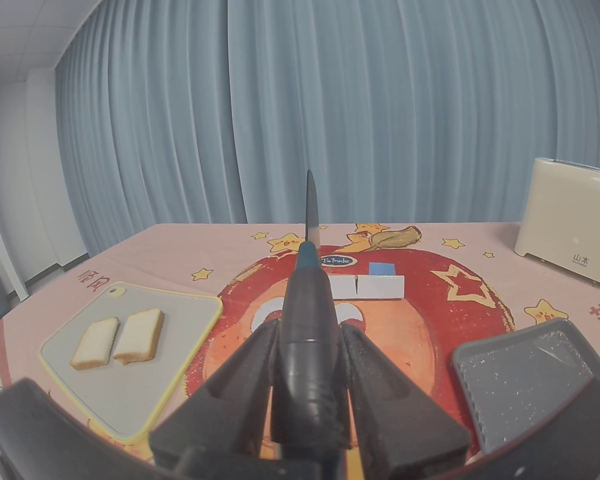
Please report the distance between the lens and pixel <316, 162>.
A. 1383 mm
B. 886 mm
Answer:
B
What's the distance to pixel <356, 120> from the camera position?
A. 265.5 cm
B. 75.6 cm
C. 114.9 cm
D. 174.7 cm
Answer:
B
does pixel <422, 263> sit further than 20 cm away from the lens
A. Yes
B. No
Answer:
A
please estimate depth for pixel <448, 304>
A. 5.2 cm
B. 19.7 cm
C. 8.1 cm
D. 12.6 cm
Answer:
B
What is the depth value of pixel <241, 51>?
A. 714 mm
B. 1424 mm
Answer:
A
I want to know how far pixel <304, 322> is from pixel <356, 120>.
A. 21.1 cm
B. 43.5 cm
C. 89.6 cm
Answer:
C
